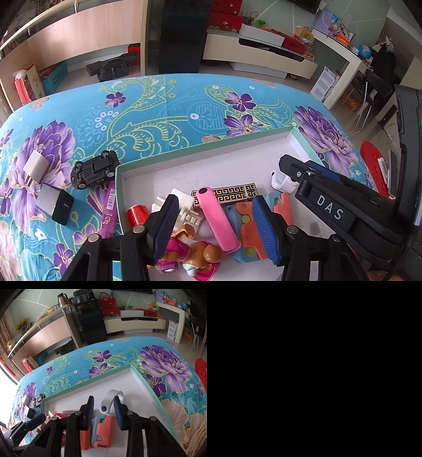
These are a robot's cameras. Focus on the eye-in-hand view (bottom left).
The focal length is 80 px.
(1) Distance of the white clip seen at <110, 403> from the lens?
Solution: Roughly 4.9 inches
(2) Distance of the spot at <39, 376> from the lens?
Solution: Roughly 12.0 inches
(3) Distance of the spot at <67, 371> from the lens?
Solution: Roughly 10.7 inches
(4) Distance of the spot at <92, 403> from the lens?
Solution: Roughly 4.3 inches
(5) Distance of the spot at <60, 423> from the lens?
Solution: Roughly 2.4 inches
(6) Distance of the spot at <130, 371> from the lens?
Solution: Roughly 8.4 inches
